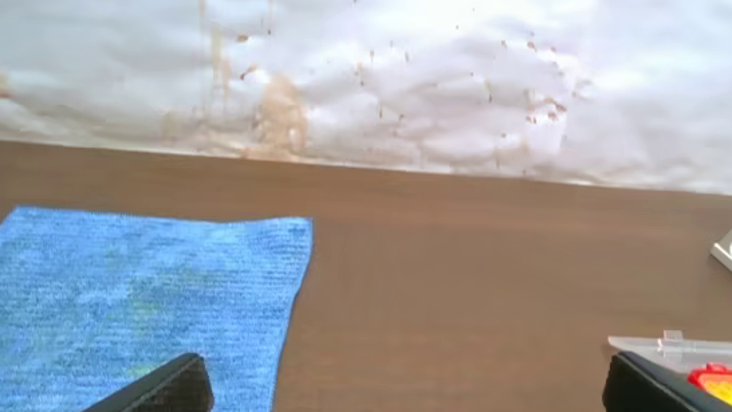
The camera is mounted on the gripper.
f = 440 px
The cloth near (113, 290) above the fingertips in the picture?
Yes.
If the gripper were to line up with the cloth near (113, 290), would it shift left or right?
That's left.
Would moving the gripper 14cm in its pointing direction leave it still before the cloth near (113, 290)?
yes
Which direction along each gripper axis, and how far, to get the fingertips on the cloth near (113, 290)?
Shift 24.2cm left, 13.3cm down and 19.9cm forward.
